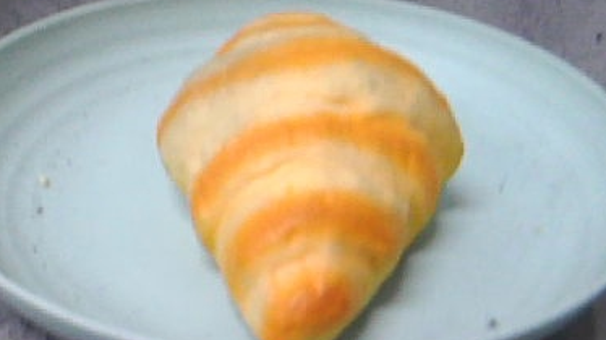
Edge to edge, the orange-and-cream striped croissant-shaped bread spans 0.072 meters.
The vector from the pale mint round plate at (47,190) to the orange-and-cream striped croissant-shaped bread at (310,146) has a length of 0.088 meters.
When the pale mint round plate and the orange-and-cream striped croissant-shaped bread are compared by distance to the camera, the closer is the orange-and-cream striped croissant-shaped bread.
